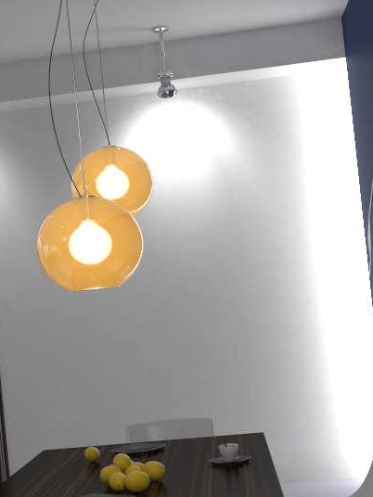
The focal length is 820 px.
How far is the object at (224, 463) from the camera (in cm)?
339.4
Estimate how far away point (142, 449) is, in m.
3.90
